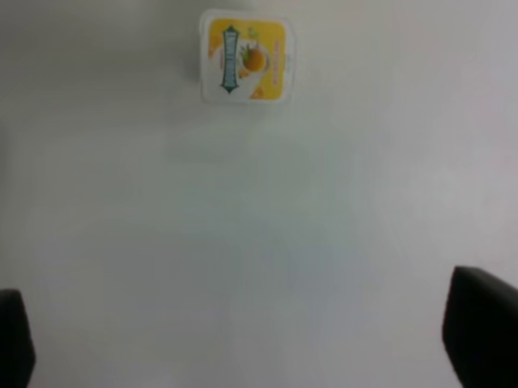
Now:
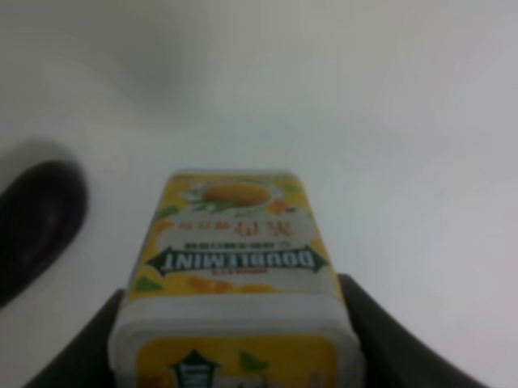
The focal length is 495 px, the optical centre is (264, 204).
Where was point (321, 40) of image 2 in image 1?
out of view
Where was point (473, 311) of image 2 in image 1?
[377, 179]
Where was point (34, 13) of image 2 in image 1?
out of view
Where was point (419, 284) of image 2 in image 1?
[322, 163]
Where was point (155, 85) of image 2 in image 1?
[40, 20]
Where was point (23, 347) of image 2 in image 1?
out of view
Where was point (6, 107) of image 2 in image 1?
out of view
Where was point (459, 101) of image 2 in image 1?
out of view
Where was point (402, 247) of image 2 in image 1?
[298, 131]
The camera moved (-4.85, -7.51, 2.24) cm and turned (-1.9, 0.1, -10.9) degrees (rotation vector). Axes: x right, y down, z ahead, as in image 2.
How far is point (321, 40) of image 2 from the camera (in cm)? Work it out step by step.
Match in image 1: out of view, so can't triangulate
Estimated depth ≈ 25.1 cm
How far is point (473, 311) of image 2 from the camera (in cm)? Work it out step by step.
Match in image 1: (377, 179)
Lens distortion: small
Corrected for the turn = (377, 179) rotated by (1.9, -0.1, 10.9) degrees = (381, 184)
Disparity in y = 184 - 311 = -127 px
Pixels from centre = 184 - 204 = -20 px
Depth = (focal length · move down - pixels from centre · move ahead) / disparity = (495 · (-7.51) - (-20) · 2.24) / (-127) = (-3717.45 - (-44.8)) / (-127) = -3672.65 / (-127) = 28.9 cm
